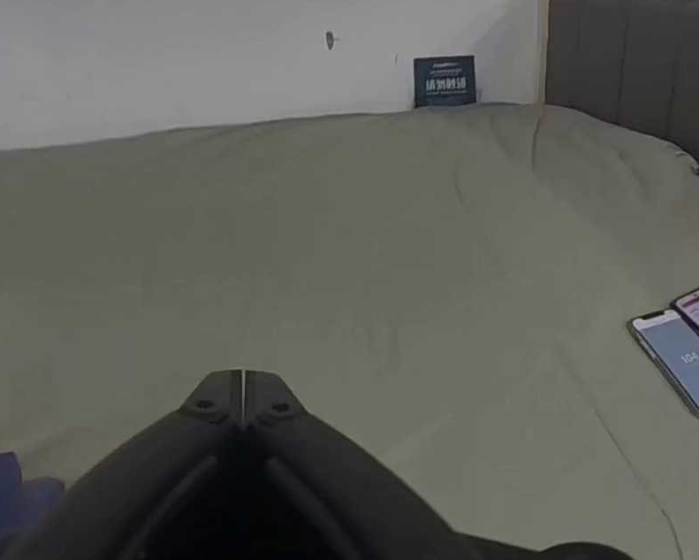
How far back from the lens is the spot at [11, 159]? 90 centimetres
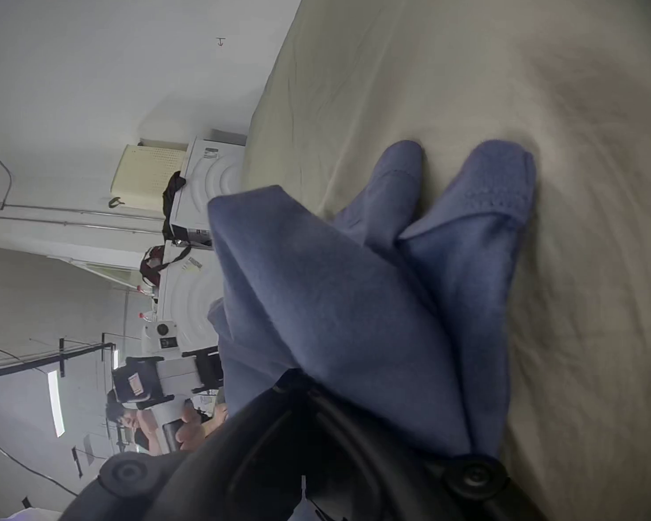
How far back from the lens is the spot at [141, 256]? 178 centimetres
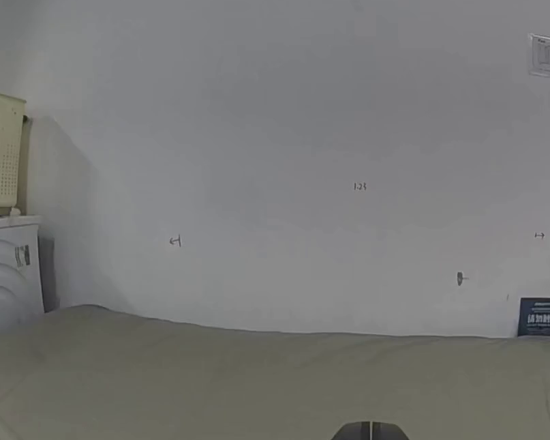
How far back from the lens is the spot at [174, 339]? 108 centimetres
